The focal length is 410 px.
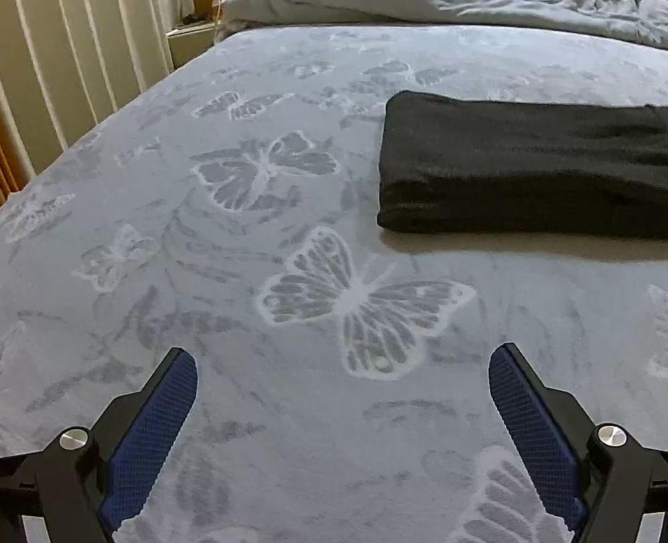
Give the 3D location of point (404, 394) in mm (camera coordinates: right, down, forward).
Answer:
(32, 56, 181)

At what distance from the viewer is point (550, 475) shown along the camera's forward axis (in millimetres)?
71

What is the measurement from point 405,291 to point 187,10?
233.1 cm

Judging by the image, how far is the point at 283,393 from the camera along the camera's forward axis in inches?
7.37

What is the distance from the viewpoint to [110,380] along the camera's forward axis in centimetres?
19.6

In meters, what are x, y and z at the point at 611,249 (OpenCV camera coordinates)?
(0.187, -0.012, 0.234)

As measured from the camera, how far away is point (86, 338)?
0.721ft

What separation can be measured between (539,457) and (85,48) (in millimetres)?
1677

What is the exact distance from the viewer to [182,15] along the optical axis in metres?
1.84

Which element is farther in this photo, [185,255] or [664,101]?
[664,101]

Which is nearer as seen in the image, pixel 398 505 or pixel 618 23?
pixel 398 505

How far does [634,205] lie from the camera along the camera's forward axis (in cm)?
22.8

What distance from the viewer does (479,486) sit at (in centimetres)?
14.3

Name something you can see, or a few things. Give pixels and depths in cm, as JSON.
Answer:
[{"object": "grey butterfly-print bedspread", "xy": [276, 329], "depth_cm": 21.7}, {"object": "black pants", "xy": [555, 166], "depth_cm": 24.4}]

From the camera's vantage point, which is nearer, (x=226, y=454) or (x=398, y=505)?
(x=398, y=505)

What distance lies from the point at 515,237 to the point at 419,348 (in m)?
0.11

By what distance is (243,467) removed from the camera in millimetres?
160

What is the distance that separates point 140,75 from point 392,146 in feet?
5.59
